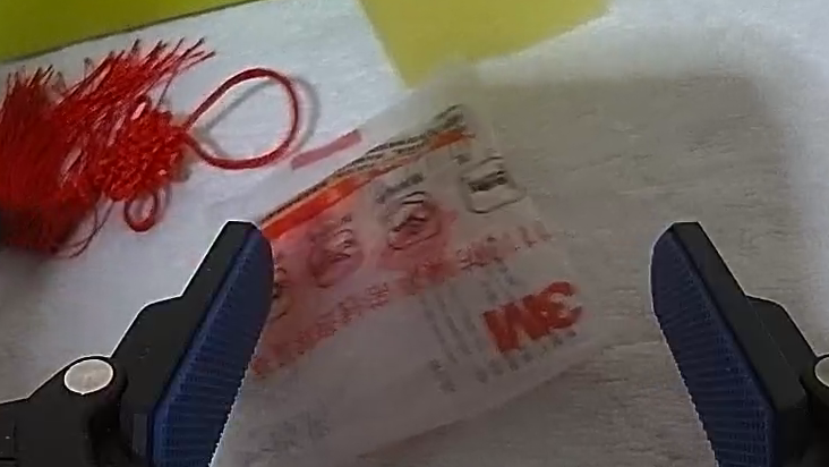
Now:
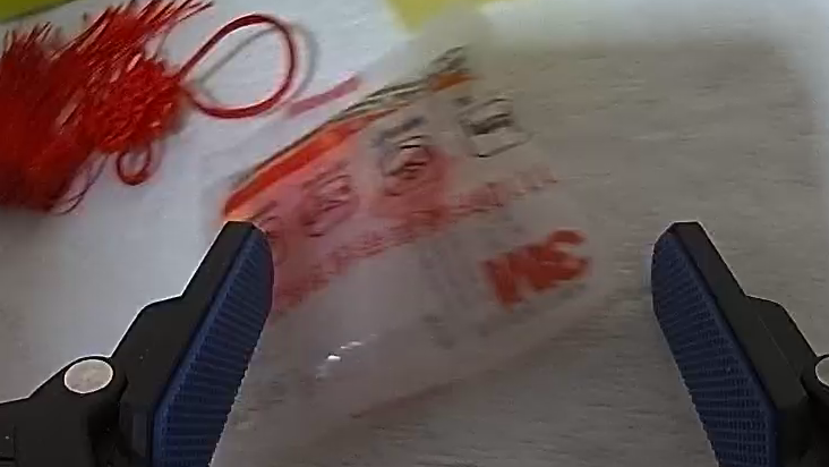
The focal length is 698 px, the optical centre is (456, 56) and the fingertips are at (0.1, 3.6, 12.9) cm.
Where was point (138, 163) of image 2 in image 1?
[145, 211]
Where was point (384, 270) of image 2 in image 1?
[389, 320]
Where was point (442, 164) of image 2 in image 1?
[442, 220]
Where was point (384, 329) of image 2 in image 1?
[390, 375]
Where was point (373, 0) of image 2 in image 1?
[372, 55]
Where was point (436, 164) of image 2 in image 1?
[437, 220]
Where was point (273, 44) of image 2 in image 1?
[276, 97]
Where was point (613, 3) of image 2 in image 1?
[604, 61]
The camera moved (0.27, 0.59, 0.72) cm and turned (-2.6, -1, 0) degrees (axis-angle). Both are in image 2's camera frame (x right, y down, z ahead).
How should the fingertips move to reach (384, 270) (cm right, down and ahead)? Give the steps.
Same point in image 1: (389, 320)
Lens distortion: small
With the camera's turn undone = (389, 320) rotated by (2.6, 1, 0) degrees = (402, 284)
Parallax in x = 402 − 384 = 18 px
Pixels from centre = 402 − 456 = -54 px
Depth = (focal length × move right − pixels from centre × move ahead) ÷ parallax = (698 × 0.27 − (-54) × 0.72) ÷ 18 = (188.46 − (-38.88)) ÷ 18 = 227.34 ÷ 18 = 12.6 cm
Right of the camera ≈ -1.4 cm
Down from the camera ≈ 4.0 cm
Offset = (right, down, depth) − fingertips = (-1.4, 4.0, 12.6) − (0.1, 3.6, 12.9) = (-1.5, 0.4, -0.3) cm
Would closing now pinch that exact spot? yes
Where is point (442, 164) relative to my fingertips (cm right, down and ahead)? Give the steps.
Same point in image 1: (442, 220)
Lens distortion: small
With the camera's turn undone = (442, 220) rotated by (2.6, 1, 0) degrees = (454, 187)
Parallax in y = 187 − 164 = 23 px
Pixels from centre = 187 − 56 = 131 px
Depth = (focal length × move down − pixels from centre × move ahead) ÷ parallax = (698 × 0.59 − 131 × 0.72) ÷ 23 = (411.82 − 94.32) ÷ 23 = 317.5 ÷ 23 = 13.8 cm
Right of the camera = (x − centre x) × depth ÷ focal length = (442 − 456) × 13.8 ÷ 698 = -0.3 cm
Down from the camera = (y − centre y) × depth ÷ focal length = (164 − 56) × 13.8 ÷ 698 = 2.1 cm
Offset = (right, down, depth) − fingertips = (-0.3, 2.1, 13.8) − (0.1, 3.6, 12.9) = (-0.4, -1.5, 0.9) cm
Would closing now pinch that exact spot? maybe
